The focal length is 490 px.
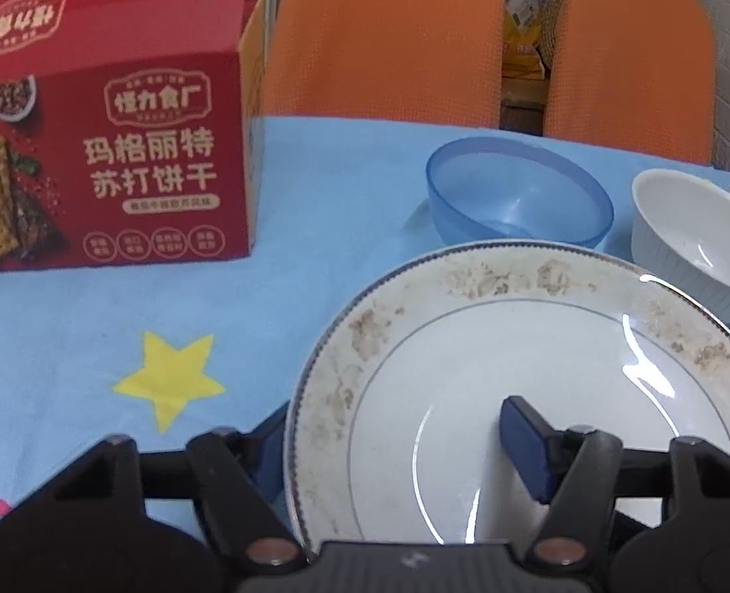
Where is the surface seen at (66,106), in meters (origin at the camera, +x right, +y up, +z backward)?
(-0.131, 0.080, -0.172)

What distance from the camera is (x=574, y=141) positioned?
30.19 inches

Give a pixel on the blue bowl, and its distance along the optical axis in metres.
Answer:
(519, 197), 0.286 metres

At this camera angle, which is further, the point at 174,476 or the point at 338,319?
the point at 338,319

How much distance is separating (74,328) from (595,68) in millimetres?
837

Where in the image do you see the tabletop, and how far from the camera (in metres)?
[75, 326], 0.207 metres

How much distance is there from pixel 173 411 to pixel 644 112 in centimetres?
89.4

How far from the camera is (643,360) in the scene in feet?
0.550

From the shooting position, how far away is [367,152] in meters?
0.328

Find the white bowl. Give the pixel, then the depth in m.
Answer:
(710, 243), 0.266 m

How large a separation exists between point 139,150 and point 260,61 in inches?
3.79

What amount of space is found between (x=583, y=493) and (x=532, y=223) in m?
0.234

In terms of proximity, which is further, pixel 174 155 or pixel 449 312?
pixel 174 155

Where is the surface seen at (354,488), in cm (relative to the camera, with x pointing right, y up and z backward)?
(-0.4, -5.6, -13.5)

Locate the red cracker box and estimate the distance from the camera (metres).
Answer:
[68, 148], 0.186 metres

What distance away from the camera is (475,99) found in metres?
0.698

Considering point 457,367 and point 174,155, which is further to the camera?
point 174,155

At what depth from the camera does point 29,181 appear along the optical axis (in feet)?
0.631

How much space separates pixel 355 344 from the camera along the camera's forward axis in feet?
0.512

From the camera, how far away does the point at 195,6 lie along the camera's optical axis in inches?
6.58

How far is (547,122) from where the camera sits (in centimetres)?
76.2
